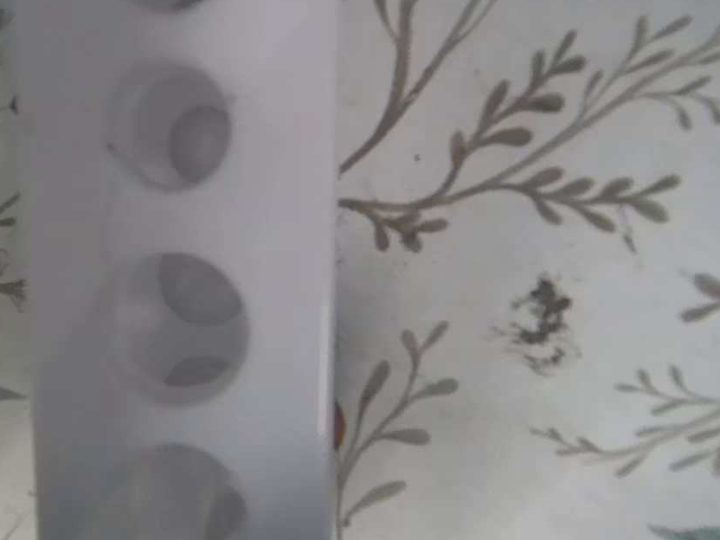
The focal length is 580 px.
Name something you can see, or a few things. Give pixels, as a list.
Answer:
- small white tube rack (169, 183)

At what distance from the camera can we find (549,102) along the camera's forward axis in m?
0.119

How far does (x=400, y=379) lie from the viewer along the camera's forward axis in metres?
0.122

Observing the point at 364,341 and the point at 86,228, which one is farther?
the point at 364,341

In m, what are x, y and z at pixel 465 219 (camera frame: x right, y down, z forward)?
(0.018, -0.009, 0.119)

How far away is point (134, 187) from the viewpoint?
0.062 meters

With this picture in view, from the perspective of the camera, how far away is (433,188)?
0.386 ft

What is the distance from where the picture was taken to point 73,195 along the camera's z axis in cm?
6.1

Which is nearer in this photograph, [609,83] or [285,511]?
[285,511]

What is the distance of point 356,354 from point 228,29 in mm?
72

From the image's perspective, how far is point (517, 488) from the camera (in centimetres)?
12.8

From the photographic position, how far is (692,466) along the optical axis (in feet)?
0.434

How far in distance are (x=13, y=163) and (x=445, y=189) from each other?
0.085m

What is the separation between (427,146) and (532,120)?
0.73 inches

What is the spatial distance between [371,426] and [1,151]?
3.59 inches

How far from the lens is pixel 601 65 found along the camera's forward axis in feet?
0.391

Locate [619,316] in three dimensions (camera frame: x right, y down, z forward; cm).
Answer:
(4.4, 0.8, 12.6)
